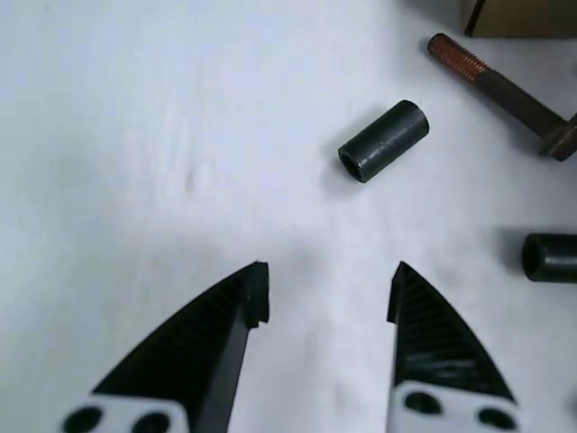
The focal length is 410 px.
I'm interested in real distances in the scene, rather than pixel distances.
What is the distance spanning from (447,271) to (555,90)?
9.7cm

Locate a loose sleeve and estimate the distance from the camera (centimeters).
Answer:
(381, 141), 16.3 centimeters

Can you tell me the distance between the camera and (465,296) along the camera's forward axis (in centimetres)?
15.9

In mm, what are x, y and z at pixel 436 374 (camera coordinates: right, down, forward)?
(30, 33, 84)

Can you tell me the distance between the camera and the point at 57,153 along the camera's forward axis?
19.5cm

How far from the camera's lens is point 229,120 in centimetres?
19.2

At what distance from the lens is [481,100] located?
0.598 feet

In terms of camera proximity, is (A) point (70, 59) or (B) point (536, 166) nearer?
(B) point (536, 166)

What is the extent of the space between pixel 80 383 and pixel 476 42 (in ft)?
0.742

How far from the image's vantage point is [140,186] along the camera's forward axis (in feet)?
0.611

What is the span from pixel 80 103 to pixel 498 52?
200 millimetres

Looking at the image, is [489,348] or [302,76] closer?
[489,348]

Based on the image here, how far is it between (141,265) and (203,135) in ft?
0.214

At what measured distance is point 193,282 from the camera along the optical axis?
0.171m

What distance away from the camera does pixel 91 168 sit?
191 millimetres

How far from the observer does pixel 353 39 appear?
198mm

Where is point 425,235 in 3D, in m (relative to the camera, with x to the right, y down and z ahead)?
(0.056, 0.008, 0.167)
